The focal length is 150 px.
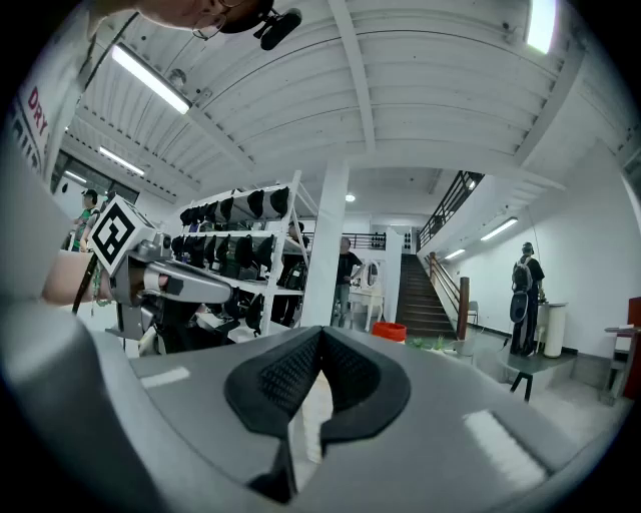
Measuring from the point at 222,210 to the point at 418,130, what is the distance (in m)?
2.279

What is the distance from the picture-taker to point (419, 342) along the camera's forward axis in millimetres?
743

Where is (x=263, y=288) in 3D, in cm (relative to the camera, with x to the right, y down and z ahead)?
(-42.6, 25.0, 100.6)

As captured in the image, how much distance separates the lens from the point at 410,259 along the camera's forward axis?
5.775 m

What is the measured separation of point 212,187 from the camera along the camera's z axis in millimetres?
2948

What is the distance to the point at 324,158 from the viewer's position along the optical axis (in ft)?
6.147

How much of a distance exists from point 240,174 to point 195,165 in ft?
3.418

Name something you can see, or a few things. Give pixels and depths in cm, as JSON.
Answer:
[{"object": "container", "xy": [390, 331], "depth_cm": 65.4}]

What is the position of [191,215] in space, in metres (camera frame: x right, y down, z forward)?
(-1.690, -0.467, 1.532)

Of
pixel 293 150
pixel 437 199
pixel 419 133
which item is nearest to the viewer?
pixel 419 133

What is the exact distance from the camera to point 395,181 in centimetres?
588.8

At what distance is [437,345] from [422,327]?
2.691 meters

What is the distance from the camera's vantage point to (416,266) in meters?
5.149

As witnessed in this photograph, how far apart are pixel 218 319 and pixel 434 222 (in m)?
6.616

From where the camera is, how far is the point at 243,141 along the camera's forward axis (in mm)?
1760

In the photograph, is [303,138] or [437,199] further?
[437,199]

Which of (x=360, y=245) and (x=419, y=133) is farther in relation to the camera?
(x=360, y=245)

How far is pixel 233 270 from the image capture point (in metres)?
1.298
